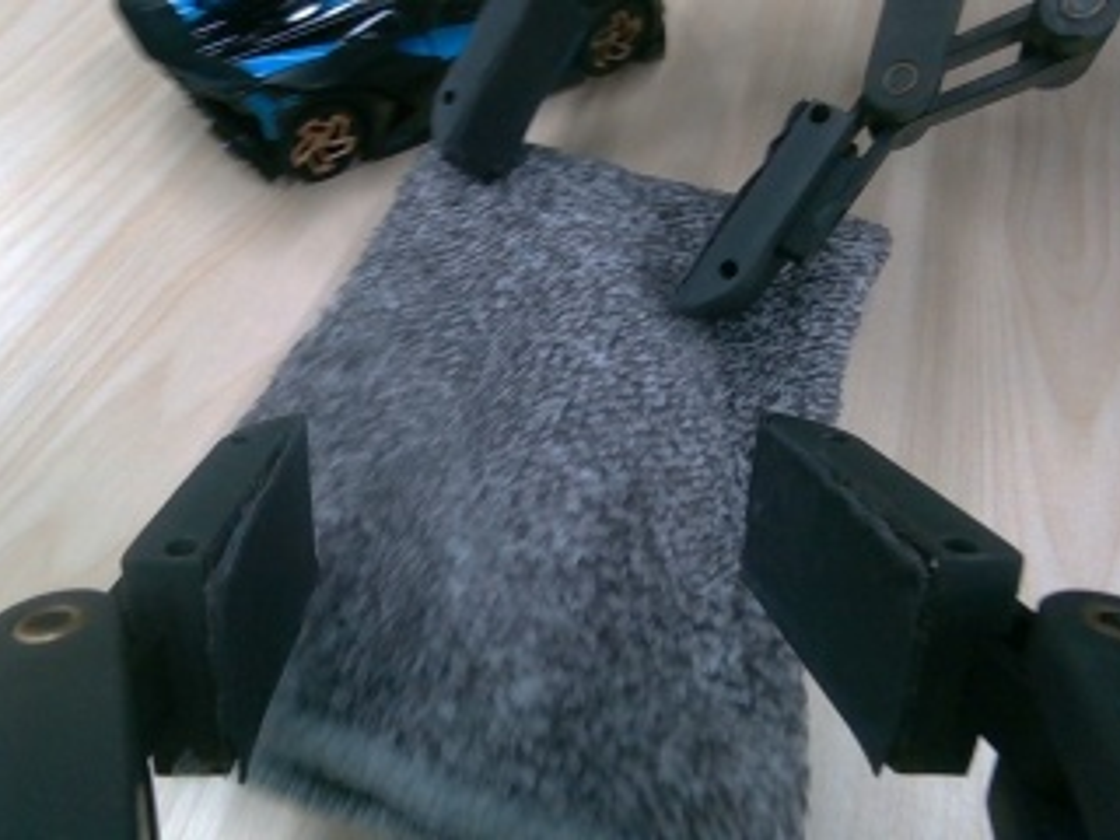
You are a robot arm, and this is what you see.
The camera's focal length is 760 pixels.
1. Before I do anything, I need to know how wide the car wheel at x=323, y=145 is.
20 mm.
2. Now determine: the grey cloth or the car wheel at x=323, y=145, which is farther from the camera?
The car wheel.
